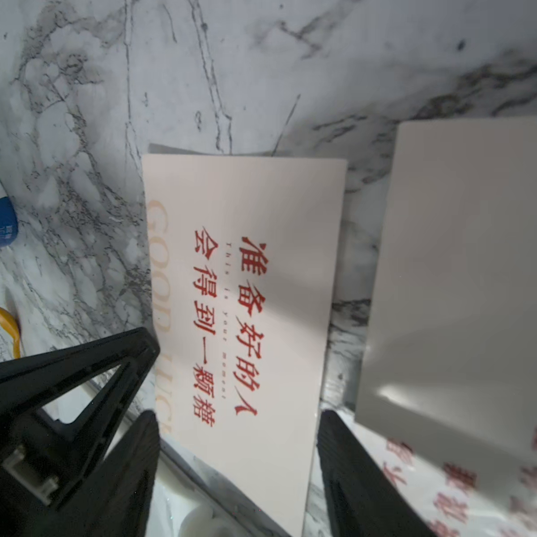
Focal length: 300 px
| shift to point the fingers at the cream card at 243,217 | right by 0.0 cm / up by 5.0 cm |
| the cream card at 243,217 offset from fingertips along pointing direction | 4.7 cm |
